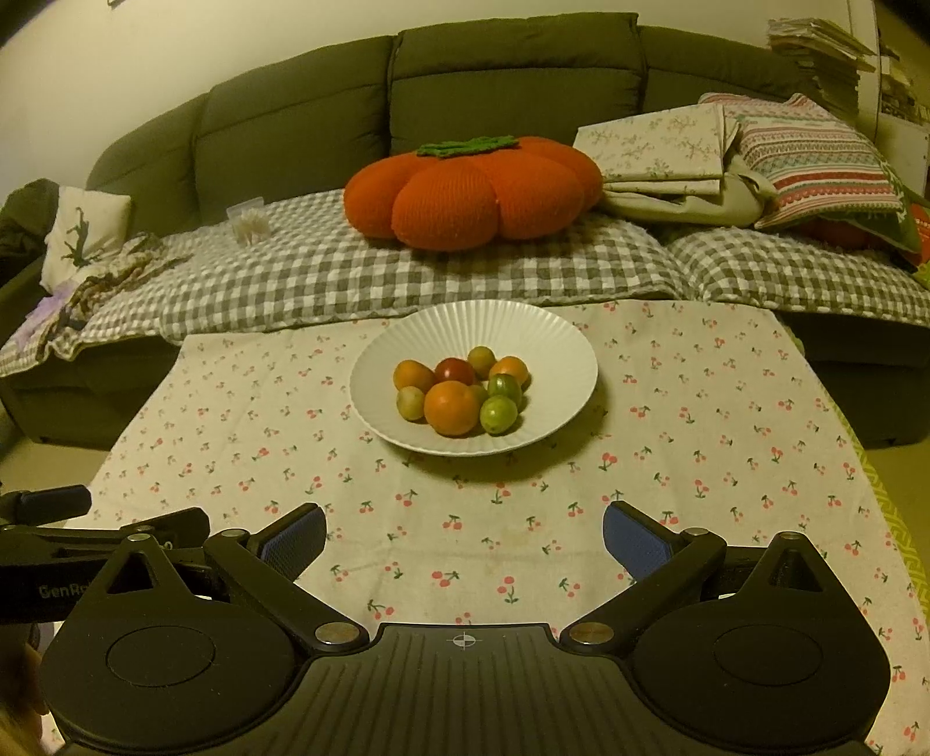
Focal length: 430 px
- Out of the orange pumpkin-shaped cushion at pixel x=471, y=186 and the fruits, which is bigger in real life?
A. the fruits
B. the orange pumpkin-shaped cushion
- B.
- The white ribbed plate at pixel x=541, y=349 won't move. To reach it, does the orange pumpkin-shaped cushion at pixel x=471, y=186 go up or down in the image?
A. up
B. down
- B.
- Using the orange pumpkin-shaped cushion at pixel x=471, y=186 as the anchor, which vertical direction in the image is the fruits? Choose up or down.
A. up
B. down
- B.
